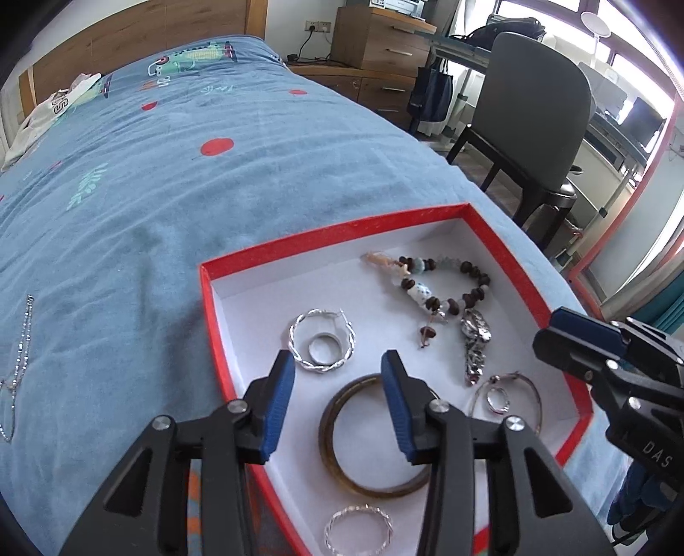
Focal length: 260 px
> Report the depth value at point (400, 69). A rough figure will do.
45 in
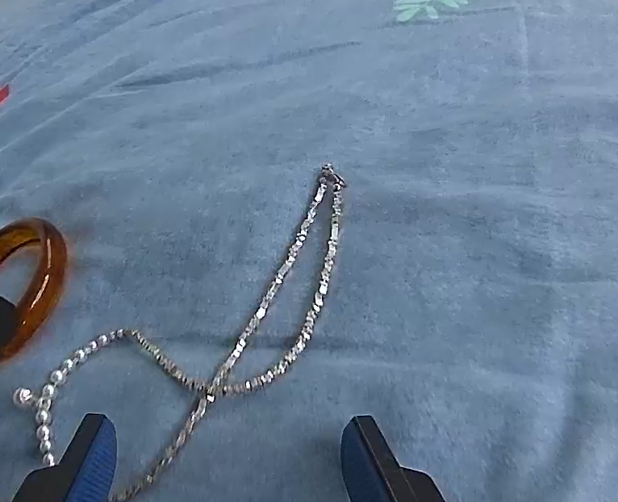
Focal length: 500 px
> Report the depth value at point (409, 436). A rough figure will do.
5 in
